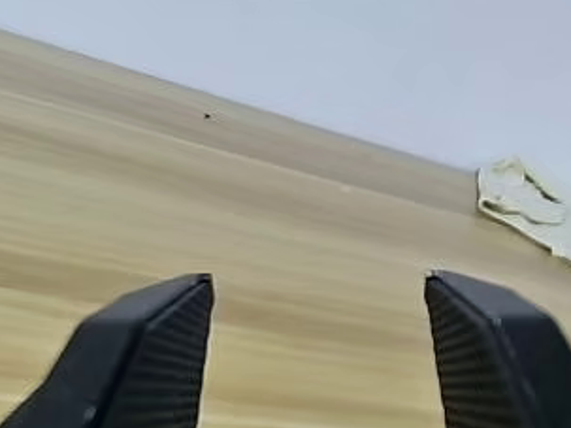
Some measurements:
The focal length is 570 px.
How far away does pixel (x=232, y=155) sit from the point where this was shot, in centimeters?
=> The camera is 47.3 centimeters from pixel (x=232, y=155).
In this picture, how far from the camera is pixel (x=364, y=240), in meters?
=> About 0.407 meters.
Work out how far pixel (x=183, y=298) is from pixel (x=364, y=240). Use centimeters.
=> Around 33.0 centimeters.
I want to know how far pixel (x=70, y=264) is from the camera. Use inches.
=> 11.0 inches.
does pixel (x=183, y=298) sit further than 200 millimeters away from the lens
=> no
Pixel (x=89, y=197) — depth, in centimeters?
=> Approximately 34.2 centimeters.
